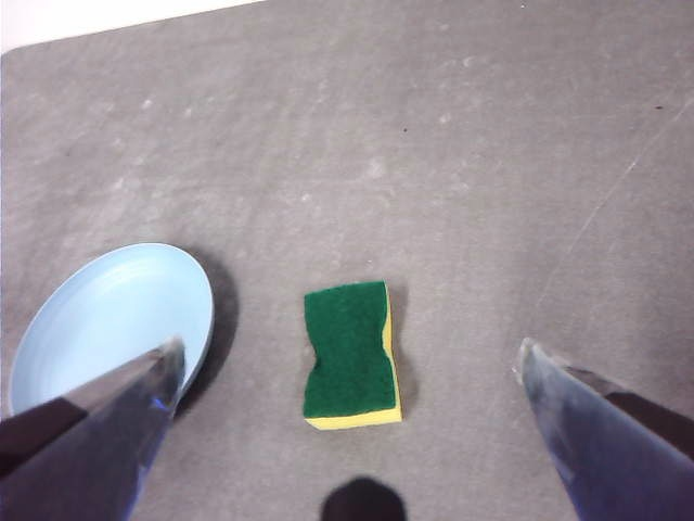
How much distance separates the camera from the spot at <93, 29>? Tell me briefly.
=> The spot at <93, 29> sits about 81.0 cm away.
i need the depth for the spot at <665, 98>
Tell me briefly.
=> Looks like 42.6 cm.
I need to know which is nearer the camera, the spot at <344, 111> or the spot at <444, 414>. Tell me briefly.
=> The spot at <444, 414> is the nearer one.
Depth ordering question: the spot at <513, 117> in front of the spot at <265, 470> relative to the camera? Yes or no?
=> No
Compute the depth of the spot at <293, 368> in camera coordinates. Tell me briefly.
=> Looks like 39.3 cm.
Not the pixel distance, the real one: how far is the spot at <265, 470> from the spot at <293, 368>? Tell me briefly.
=> About 7.7 cm, straight-line.
